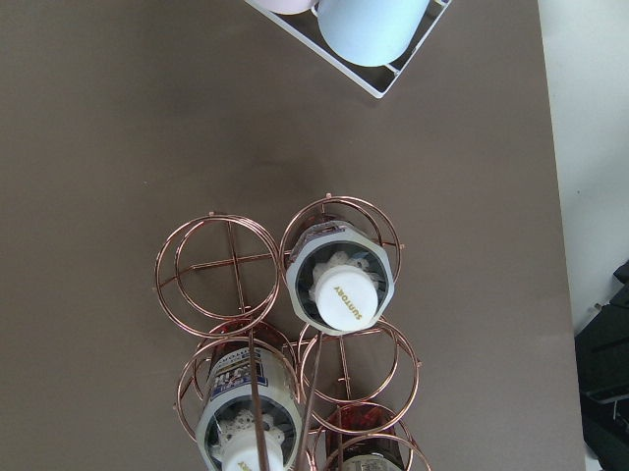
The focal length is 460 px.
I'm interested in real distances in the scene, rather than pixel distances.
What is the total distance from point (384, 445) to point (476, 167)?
0.27 metres

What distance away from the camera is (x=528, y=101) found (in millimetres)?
440

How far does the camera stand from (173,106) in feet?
1.40

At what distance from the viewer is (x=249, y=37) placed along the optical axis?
427 mm

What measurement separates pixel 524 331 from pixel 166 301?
35.0cm

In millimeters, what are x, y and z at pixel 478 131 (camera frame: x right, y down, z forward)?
(157, -103, 441)

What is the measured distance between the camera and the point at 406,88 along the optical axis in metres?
0.44

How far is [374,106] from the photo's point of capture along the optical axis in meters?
0.43

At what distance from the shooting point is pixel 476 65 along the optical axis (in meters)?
0.44

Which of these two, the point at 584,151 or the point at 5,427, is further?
the point at 584,151

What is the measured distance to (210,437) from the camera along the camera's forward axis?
0.918 ft

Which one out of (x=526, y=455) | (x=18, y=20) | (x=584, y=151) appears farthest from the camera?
(x=584, y=151)

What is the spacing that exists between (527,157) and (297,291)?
296 millimetres

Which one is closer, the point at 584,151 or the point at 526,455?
the point at 526,455

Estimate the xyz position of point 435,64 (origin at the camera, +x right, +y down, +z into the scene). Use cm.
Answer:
(11.5, -16.6, 43.6)

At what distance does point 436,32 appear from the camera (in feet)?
1.43

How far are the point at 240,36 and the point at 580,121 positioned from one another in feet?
1.30

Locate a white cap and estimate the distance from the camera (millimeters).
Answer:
[338,293], 235 millimeters
